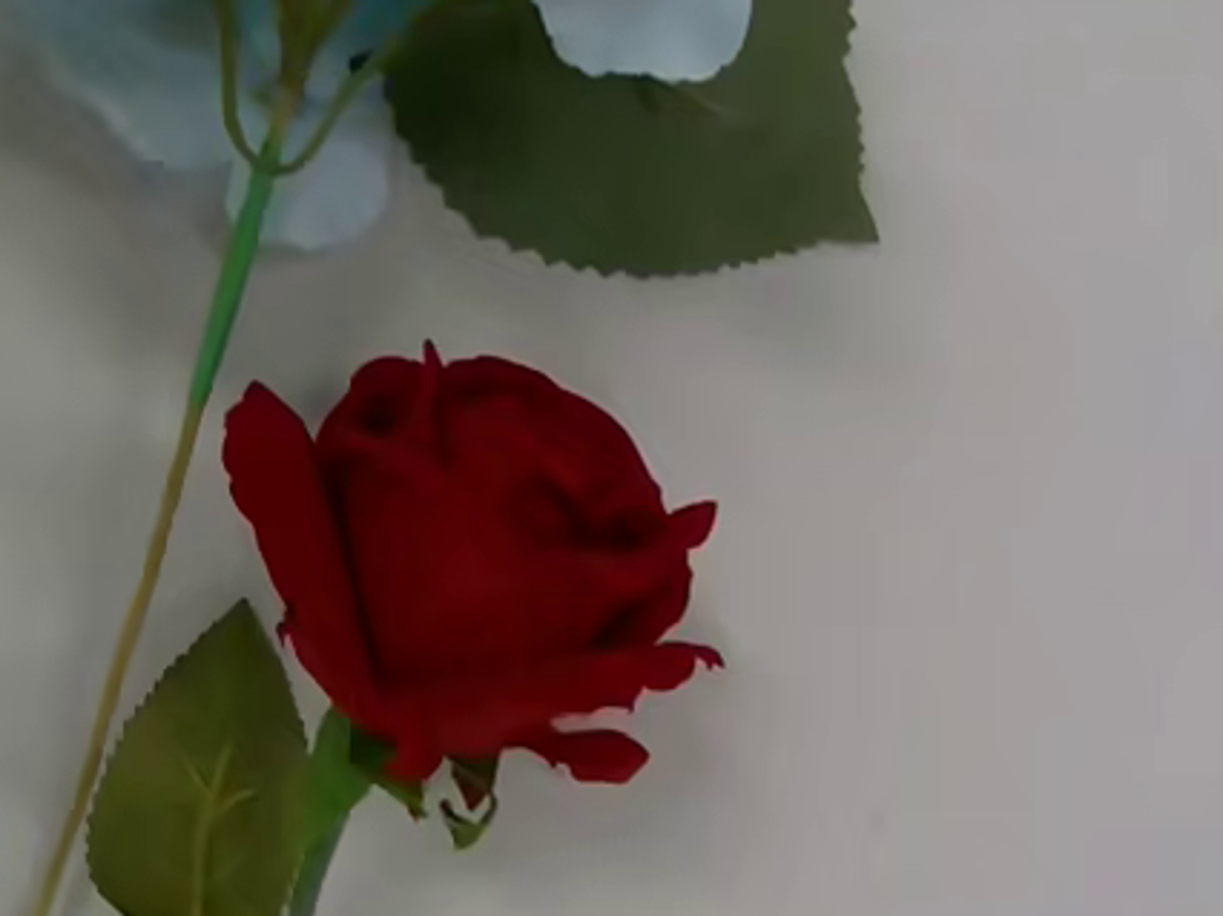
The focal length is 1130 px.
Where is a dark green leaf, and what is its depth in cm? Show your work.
Pixel: (483, 101)
Edges: (413, 149), (851, 93)
Size in the image = √((851 − 413)² + (149 − 93)²) = 442 px
Real size ≈ 9.0 cm
Distance = focal length × real size ÷ size in the image = 1130 × 9.0 ÷ 442 = 23.0 cm
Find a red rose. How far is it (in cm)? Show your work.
Pixel: (437, 561)
Edges: (268, 564), (687, 564)
Size in the image = 687 − 268 = 419 px
Real size ≈ 6.2 cm
Distance = focal length × real size ÷ size in the image = 1130 × 6.2 ÷ 419 = 16.7 cm
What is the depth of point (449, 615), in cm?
16.1
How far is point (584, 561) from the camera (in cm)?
16.4
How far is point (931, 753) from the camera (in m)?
0.241
